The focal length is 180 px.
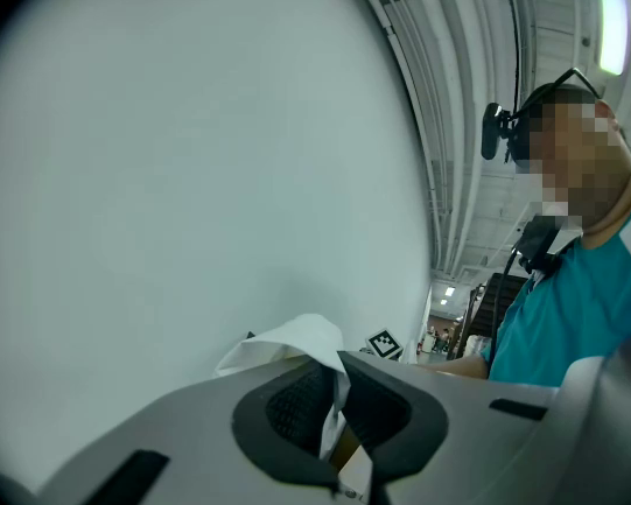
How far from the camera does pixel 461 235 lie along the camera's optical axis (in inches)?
75.68

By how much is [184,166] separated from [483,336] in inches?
194.34

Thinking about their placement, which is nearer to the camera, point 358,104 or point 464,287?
point 358,104

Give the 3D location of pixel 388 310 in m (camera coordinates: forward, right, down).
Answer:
(1.067, 0.487, 0.386)

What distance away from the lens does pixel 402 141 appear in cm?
93.4

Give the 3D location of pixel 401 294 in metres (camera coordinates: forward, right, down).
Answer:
(1.299, 0.699, 0.336)

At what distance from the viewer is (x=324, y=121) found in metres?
0.391

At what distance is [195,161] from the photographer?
0.206 m

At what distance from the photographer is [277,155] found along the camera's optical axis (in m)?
0.306

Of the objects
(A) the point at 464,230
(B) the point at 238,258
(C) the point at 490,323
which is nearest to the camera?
(B) the point at 238,258

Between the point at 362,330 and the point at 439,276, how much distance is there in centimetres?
410.6

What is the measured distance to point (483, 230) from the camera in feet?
6.495

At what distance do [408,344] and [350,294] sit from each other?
212.9 cm

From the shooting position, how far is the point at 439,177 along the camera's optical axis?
142.9 centimetres

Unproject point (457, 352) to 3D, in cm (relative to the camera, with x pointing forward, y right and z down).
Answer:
(311.6, 347.1, 242.5)

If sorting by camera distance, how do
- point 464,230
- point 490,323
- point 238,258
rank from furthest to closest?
point 490,323 > point 464,230 > point 238,258

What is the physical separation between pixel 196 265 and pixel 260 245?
4.40 inches

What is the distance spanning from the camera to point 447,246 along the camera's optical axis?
234.6 cm

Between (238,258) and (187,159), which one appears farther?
(238,258)

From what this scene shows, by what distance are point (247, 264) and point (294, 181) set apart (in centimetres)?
18.8

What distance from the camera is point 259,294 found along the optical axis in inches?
12.35

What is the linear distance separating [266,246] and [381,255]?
646 mm

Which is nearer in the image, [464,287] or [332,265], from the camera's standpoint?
[332,265]
